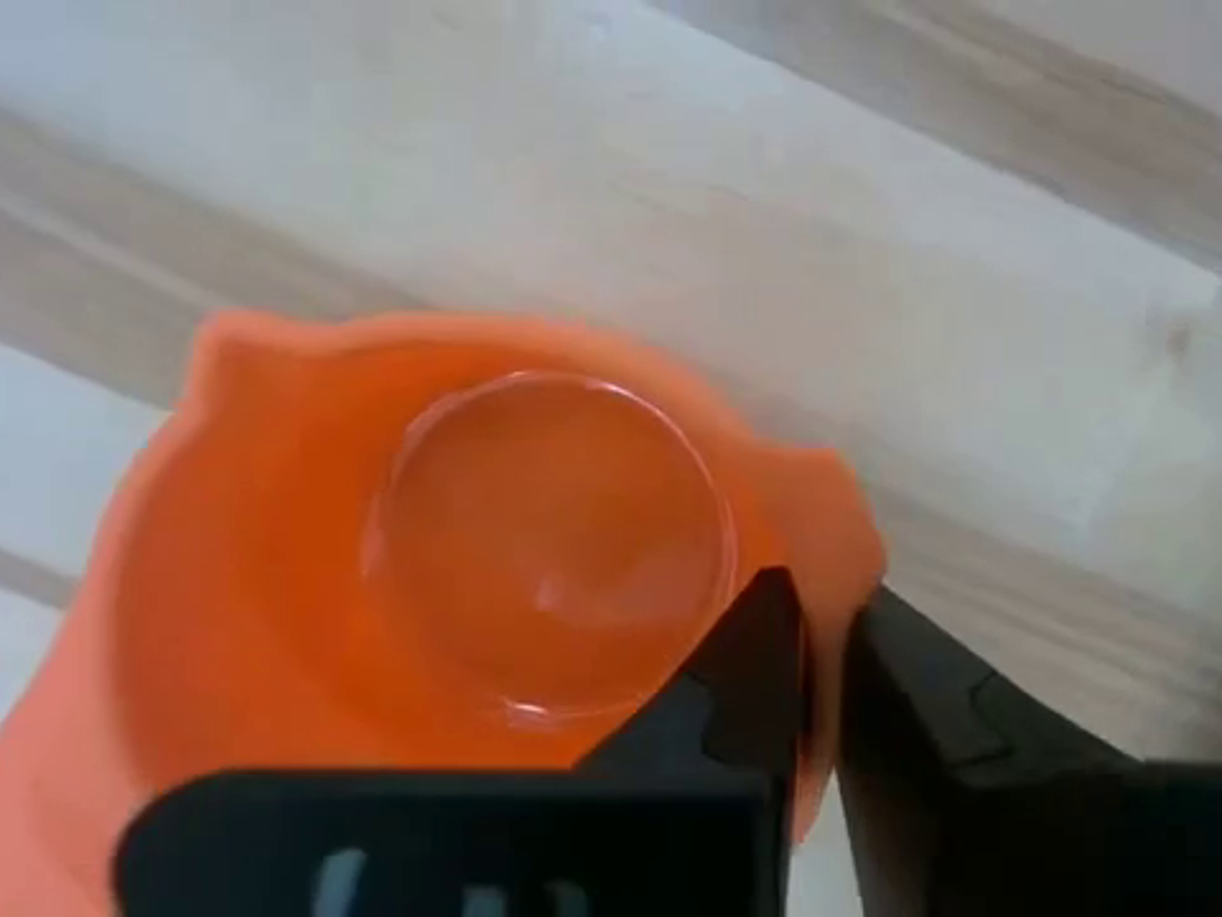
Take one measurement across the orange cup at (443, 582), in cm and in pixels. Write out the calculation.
True span ~ 9.3 cm
Endpoints: (67, 623), (874, 536)
Apparent span = sqrt((874 - 67)**2 + (623 - 536)**2) = 812 px
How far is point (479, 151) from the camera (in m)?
0.121
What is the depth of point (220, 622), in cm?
10.4
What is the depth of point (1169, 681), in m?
0.136
